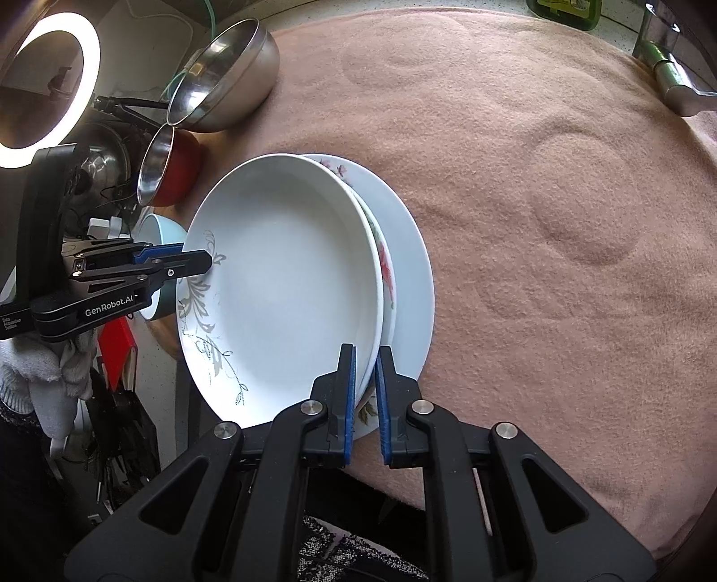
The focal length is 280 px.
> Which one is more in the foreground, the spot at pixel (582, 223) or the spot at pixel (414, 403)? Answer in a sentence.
In the comparison between the spot at pixel (582, 223) and the spot at pixel (414, 403), the closer to the camera is the spot at pixel (414, 403).
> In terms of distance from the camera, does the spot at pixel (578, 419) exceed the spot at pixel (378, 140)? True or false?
False.
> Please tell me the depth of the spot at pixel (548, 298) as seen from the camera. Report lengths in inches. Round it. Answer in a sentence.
The depth at the spot at pixel (548, 298) is 5 inches.
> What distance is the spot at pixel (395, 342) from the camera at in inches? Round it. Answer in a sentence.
The range from the camera to the spot at pixel (395, 342) is 6 inches.
